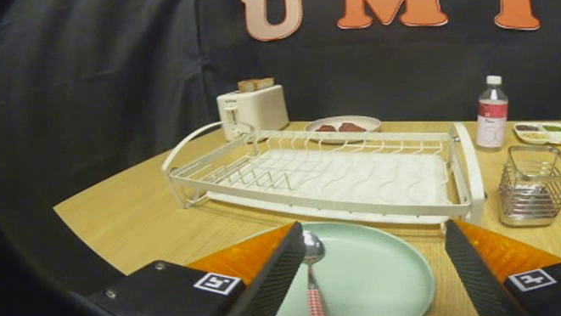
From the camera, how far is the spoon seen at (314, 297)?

21.0 centimeters

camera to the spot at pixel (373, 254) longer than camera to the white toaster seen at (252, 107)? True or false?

false

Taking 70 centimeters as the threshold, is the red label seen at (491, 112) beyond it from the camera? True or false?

false

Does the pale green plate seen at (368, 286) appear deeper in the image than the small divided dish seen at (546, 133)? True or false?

false

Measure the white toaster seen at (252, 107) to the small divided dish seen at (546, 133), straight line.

72.3 centimeters

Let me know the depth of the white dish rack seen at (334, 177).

45.0 centimeters

